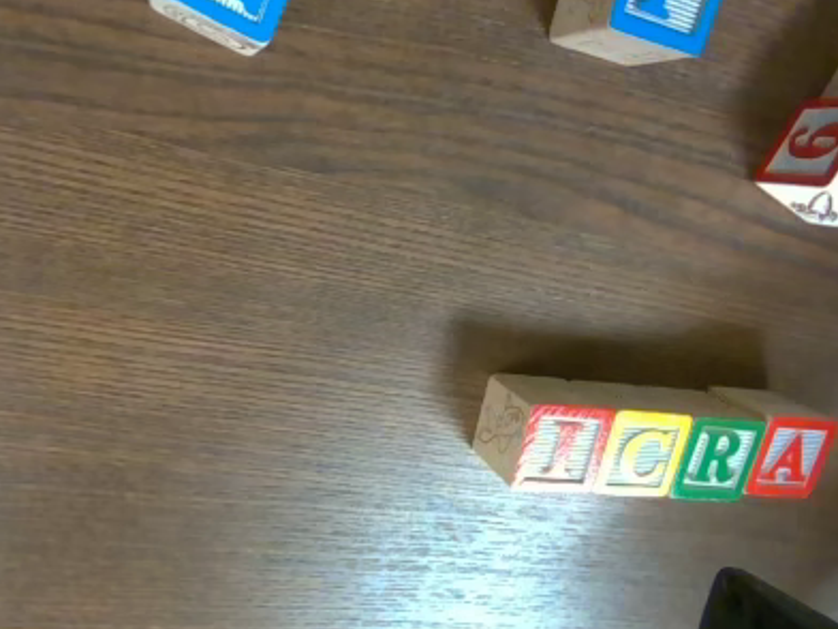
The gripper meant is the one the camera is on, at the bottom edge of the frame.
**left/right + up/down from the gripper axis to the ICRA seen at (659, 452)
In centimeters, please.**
right: 11.3 centimeters, down: 4.9 centimeters

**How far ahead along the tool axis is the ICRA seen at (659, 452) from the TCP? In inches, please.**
4.9 inches

